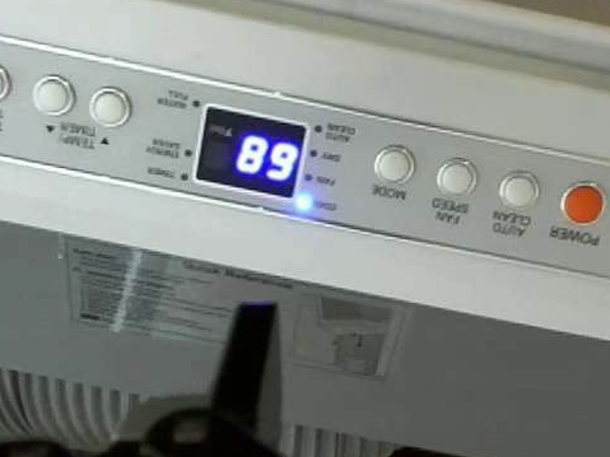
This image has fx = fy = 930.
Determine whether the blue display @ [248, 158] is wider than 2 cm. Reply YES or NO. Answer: YES
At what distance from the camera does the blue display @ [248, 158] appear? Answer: 37.2 cm
